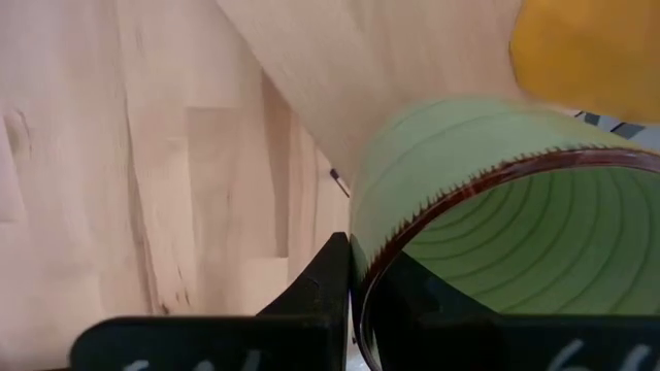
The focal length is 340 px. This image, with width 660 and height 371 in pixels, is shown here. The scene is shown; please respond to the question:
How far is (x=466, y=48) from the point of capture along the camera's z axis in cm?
18.0

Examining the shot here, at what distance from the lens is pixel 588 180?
0.12 metres

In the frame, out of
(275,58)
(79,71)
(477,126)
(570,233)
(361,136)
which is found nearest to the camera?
(477,126)

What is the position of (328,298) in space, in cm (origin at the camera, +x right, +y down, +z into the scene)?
(0.0, 2.1, 6.5)

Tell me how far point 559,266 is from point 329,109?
0.12 meters

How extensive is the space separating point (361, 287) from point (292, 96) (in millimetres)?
116

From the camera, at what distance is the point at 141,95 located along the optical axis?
0.923ft

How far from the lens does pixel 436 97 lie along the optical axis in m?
0.18

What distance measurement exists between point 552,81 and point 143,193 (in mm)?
323

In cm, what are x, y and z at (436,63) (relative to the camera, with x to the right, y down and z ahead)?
(5.8, -6.7, 17.9)

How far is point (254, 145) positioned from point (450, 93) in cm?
18.8

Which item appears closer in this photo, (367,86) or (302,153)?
(367,86)

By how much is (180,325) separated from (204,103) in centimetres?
28.9

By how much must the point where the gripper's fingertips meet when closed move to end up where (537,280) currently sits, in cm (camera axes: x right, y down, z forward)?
(7.2, 1.8, 2.2)

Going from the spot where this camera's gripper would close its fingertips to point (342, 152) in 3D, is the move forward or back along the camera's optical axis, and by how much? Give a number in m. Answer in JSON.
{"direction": "forward", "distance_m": 0.075}

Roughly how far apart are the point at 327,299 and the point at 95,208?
316mm

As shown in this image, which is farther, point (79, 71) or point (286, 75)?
point (79, 71)

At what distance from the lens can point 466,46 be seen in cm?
18.0

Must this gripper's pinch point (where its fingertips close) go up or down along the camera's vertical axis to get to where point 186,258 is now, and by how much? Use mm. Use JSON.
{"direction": "down", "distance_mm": 52}

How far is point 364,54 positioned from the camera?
0.17m

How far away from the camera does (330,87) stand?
17.2 centimetres

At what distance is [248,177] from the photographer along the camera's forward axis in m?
0.32

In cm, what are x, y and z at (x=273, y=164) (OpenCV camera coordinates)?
(-5.2, -2.3, 32.3)

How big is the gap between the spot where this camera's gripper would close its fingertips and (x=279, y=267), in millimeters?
264

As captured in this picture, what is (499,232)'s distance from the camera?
0.15m

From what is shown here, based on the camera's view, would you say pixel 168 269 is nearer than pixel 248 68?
No

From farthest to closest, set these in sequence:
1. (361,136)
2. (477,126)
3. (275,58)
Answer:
(361,136) > (275,58) > (477,126)
